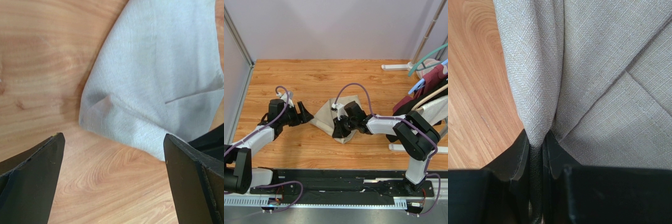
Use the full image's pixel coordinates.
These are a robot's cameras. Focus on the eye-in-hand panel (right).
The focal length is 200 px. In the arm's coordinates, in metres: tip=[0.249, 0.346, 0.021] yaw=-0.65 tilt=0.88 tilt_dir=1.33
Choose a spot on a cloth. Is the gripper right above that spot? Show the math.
Cloth: pixel (624, 70)
Going straight down, the gripper lands at: (540, 132)
Error right in the picture ≈ 0.060 m
Error up in the picture ≈ 0.044 m
Picture right, in the arm's axes = (cos(yaw), sin(yaw)) = (cos(-0.65), sin(-0.65)) = (0.796, -0.605)
Picture up, in the arm's axes = (-sin(yaw), cos(yaw)) = (0.605, 0.796)
Move = error right × picture right + error up × picture up = 0.060 × (0.796, -0.605) + 0.044 × (0.605, 0.796) = (0.074, -0.001) m
Target = tip + move = (0.249, 0.346) + (0.074, -0.001) = (0.323, 0.345) m
Length of the move = √(0.074² + (-0.001)²) = 0.074 m
Lined up (within 0.02 m)? 0.074 ≥ 0.02, so no
